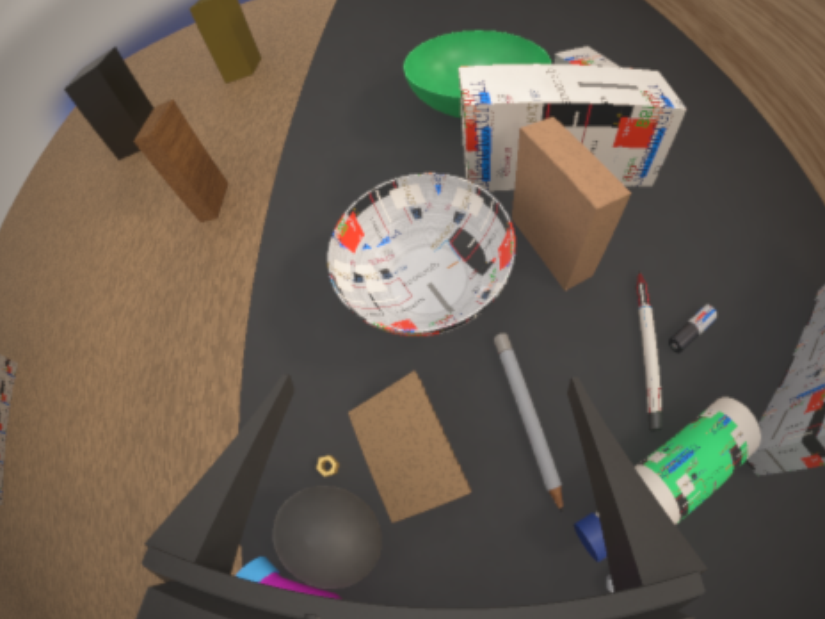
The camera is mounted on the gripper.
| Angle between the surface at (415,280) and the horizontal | 0° |
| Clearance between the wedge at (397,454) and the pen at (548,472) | 4.7 centimeters |
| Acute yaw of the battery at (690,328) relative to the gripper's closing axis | 31° |
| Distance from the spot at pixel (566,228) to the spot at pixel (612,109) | 11.2 centimeters |
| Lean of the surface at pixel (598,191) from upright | 89° |
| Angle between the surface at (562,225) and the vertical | 0° |
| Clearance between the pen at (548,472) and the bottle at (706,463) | 1.3 centimeters |
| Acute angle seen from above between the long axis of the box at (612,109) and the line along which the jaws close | 3° |
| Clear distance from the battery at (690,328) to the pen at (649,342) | 1.2 centimeters |
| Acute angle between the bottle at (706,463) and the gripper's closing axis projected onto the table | 27° |
